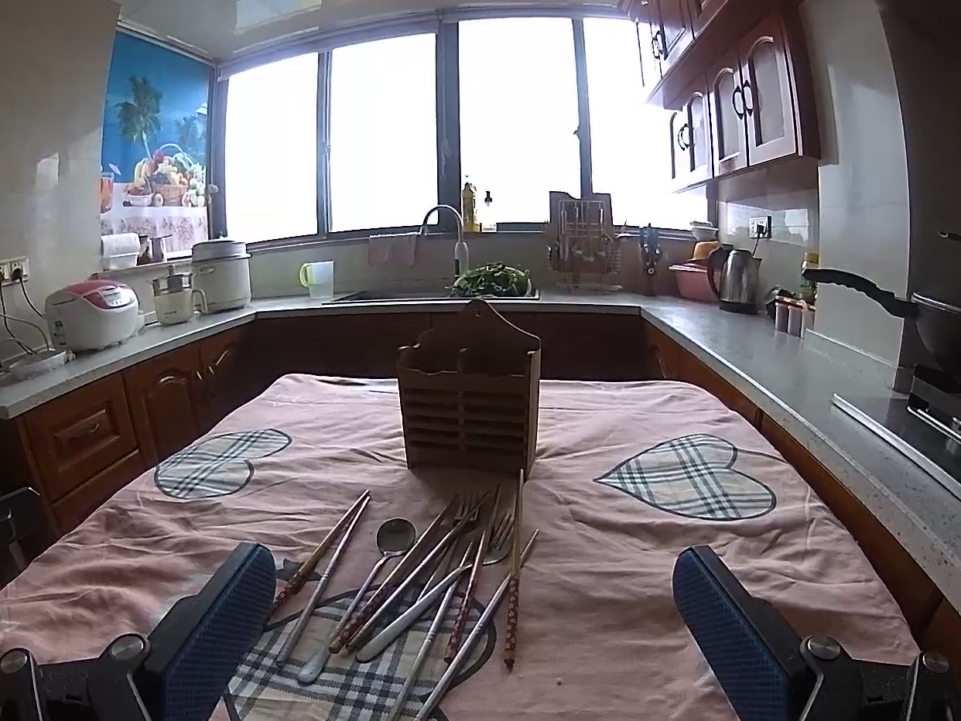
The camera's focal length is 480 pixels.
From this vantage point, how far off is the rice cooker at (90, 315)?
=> I'd estimate 104.8 centimetres.
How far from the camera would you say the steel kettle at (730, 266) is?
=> Maybe 142.9 centimetres.
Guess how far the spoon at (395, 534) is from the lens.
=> It's about 39.7 centimetres away.
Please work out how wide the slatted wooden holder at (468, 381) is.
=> I'd say 15.1 centimetres.
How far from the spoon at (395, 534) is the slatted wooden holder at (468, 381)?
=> Approximately 17.7 centimetres.
